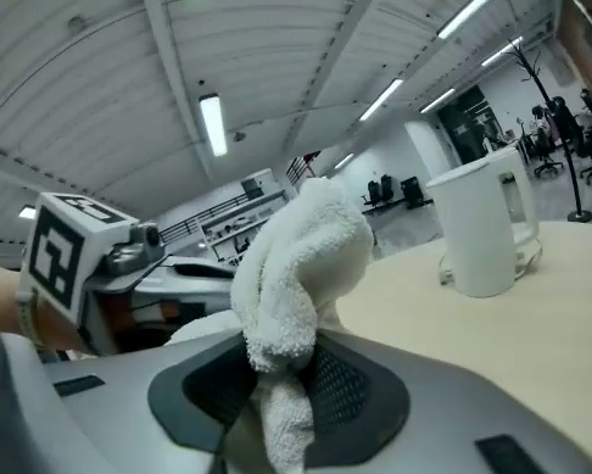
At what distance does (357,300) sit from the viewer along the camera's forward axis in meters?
0.539

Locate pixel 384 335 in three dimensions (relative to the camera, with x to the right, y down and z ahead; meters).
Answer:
(0.186, 0.205, 0.341)

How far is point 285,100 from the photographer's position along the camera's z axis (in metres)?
2.383

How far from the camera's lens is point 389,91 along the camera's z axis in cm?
250.8

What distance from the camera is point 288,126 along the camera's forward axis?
3024mm

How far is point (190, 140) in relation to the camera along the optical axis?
2.208m

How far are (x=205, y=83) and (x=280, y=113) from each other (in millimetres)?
1379

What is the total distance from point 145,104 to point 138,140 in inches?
21.50

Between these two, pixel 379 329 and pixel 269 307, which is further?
pixel 379 329

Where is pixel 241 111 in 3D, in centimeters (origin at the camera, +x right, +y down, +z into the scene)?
(-73.3, -175.8, 220.9)

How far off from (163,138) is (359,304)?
109.22 inches

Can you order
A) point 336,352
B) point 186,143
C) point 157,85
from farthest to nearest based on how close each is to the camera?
point 186,143 → point 157,85 → point 336,352

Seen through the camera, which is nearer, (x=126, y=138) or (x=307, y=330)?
(x=307, y=330)

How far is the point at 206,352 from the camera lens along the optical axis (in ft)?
0.212

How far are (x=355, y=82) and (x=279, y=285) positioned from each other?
3640 mm

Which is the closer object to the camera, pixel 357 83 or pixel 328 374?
pixel 328 374

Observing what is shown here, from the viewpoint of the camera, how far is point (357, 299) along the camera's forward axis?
0.547 m

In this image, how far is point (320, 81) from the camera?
83.81 inches

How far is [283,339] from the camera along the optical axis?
0.080 m

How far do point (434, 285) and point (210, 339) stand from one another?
515 millimetres

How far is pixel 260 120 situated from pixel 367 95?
2176 millimetres

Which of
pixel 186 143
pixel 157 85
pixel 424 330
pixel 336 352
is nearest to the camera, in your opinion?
pixel 336 352

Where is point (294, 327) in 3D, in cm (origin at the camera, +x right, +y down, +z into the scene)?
(0.0, 4.3, 8.3)
